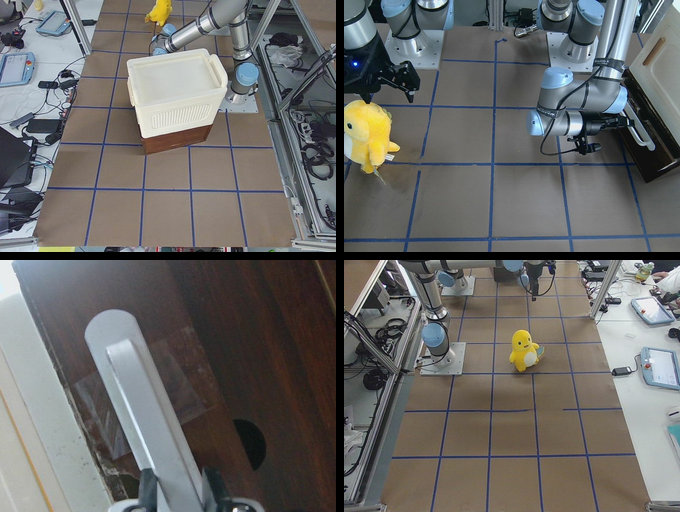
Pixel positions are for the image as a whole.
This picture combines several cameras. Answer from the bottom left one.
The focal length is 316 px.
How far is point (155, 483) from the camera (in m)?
0.135
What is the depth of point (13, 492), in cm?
21.3
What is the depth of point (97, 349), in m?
0.165
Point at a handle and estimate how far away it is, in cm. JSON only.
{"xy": [153, 436], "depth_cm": 14.8}
